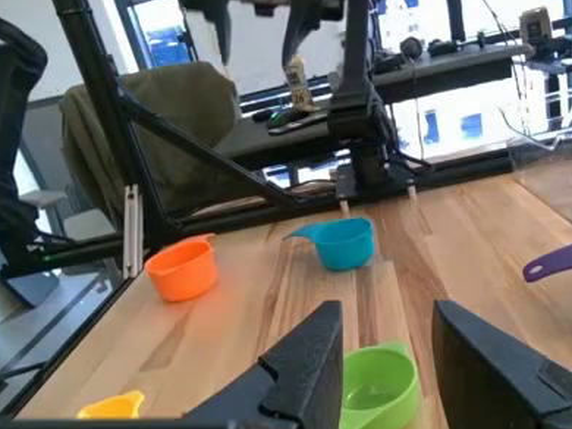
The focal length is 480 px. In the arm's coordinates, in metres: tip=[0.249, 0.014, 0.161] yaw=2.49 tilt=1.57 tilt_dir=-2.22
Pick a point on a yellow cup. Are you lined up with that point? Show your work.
Yellow cup: at (110, 404)
Going straight down, the gripper lands: below the image
Gap right in the image ≈ -0.234 m
Gap up in the image ≈ 0.206 m
Image right, in the arm's axes = (cos(yaw), sin(yaw)) = (cos(2.49), sin(2.49)) = (-0.795, 0.606)
Image up, in the arm's axes = (-sin(yaw), cos(yaw)) = (-0.606, -0.795)
Move = gap right × image right + gap up × image up = -0.234 × (-0.795, 0.606) + 0.206 × (-0.606, -0.795) = (0.061, -0.306) m
New position = tip + move = (0.249, 0.014) + (0.061, -0.306) = (0.310, -0.292) m
Length of the move = √(0.061² + (-0.306)²) = 0.312 m
Lined up (within 0.02 m)? 0.312 ≥ 0.02, so no
